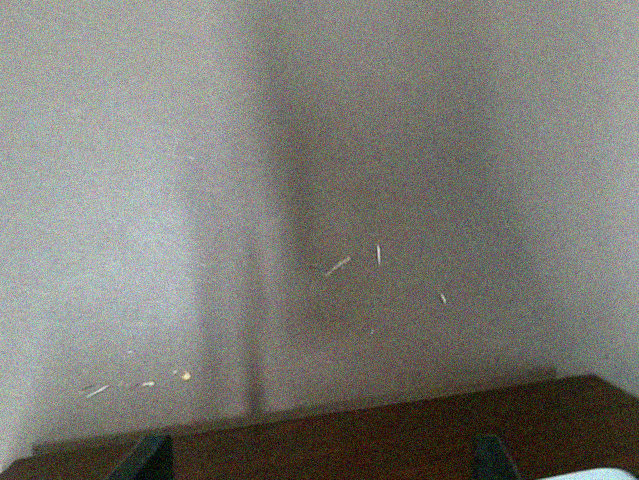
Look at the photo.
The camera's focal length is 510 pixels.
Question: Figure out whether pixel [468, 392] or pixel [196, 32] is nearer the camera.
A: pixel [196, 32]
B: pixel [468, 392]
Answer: A

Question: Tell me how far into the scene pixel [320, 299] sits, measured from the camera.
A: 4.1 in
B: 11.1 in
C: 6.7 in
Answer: B

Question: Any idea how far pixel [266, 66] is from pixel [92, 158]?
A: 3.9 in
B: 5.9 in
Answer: A

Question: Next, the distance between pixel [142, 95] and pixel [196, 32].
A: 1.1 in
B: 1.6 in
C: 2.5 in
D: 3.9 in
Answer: B

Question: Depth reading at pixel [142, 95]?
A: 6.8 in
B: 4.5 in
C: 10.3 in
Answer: C

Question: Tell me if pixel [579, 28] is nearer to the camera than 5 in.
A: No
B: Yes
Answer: A

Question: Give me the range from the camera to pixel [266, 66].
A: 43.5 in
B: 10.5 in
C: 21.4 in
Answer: B

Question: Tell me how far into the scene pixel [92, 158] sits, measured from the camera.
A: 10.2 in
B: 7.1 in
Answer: A

